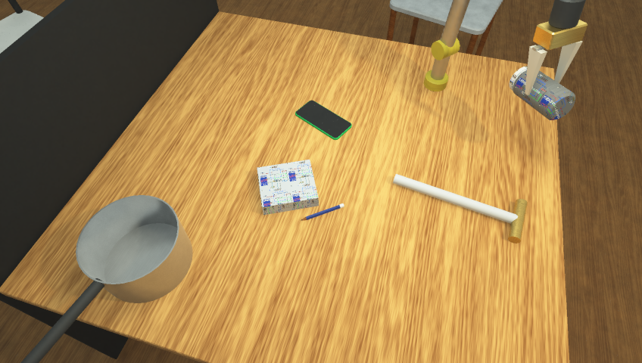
Prompt: The hammer at 473,205 to the box at 287,187, how far? I need it in m.
Response: 0.444

Prompt: is the phone at 323,119 further away than 2.3 metres from cam
True or false?
Response: false

Prompt: Need depth of the jar at 543,94 from the camera. I need it in m.
Response: 0.870

Prompt: Please determine whether the hammer at 473,205 is closer to the camera than the spot at 334,115. True or false?
Response: true

Prompt: I want to know how far the box at 287,187 is from the camera. I need it in m.
Response: 0.967

